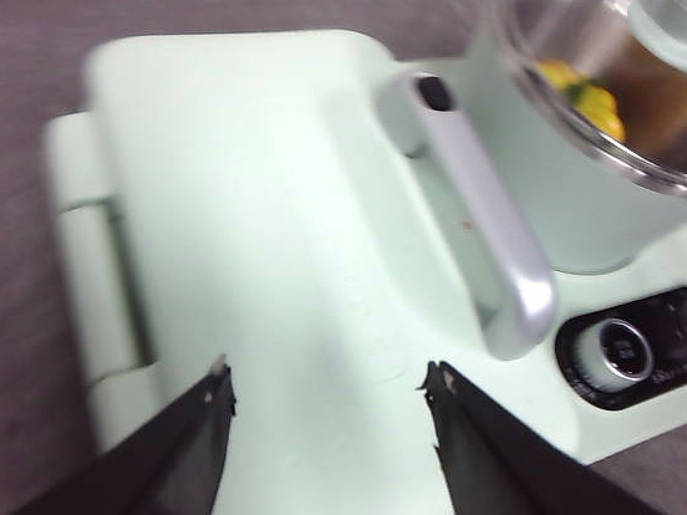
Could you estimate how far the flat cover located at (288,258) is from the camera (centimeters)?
Around 24 cm
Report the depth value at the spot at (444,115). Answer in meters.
Around 0.25 m
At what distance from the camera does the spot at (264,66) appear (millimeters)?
Around 292 mm
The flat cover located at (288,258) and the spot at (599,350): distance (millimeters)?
Around 161 mm
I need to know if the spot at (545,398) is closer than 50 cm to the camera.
Yes
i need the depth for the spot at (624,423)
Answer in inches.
Around 11 in
